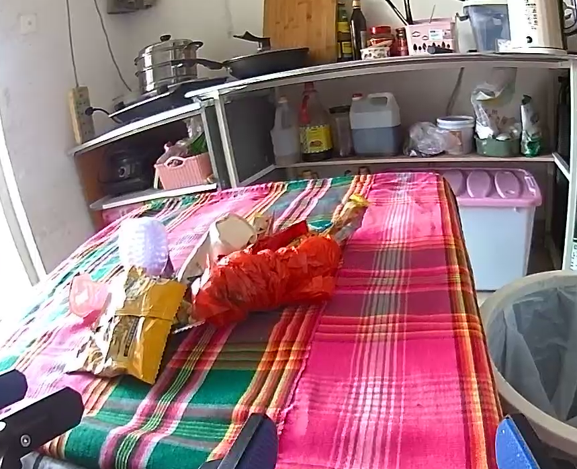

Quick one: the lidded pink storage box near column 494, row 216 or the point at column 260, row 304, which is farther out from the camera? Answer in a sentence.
Between the point at column 260, row 304 and the lidded pink storage box near column 494, row 216, the one lying at greater depth is the lidded pink storage box near column 494, row 216.
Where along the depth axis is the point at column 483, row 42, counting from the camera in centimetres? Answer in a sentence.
The point at column 483, row 42 is at a depth of 104.2 centimetres.
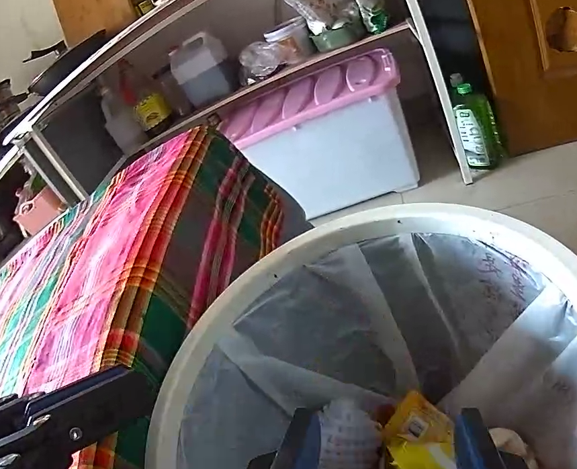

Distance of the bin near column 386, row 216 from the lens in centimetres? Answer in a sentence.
In this image, the depth of the bin near column 386, row 216 is roughly 24.3 centimetres.
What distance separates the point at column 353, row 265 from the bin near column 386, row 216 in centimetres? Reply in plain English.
Straight-line distance, the point at column 353, row 265 to the bin near column 386, row 216: 4.0 centimetres.
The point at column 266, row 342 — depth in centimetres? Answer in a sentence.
The camera sees the point at column 266, row 342 at a depth of 26.8 centimetres.
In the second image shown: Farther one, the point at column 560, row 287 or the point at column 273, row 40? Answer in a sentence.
When the point at column 560, row 287 and the point at column 273, row 40 are compared by camera distance, the farther is the point at column 273, row 40.
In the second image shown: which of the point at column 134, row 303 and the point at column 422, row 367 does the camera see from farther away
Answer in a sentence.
Of the point at column 134, row 303 and the point at column 422, row 367, the one with the larger depth is the point at column 422, row 367.
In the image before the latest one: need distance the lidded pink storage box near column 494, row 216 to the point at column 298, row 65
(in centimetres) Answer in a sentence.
The Euclidean distance from the lidded pink storage box near column 494, row 216 to the point at column 298, row 65 measures 78.5 centimetres.
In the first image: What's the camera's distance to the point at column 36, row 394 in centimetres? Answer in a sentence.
The point at column 36, row 394 sits 28.4 centimetres from the camera.
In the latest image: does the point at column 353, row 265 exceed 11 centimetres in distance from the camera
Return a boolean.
True
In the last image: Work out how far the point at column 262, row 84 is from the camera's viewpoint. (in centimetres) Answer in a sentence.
The camera is separated from the point at column 262, row 84 by 114.3 centimetres.
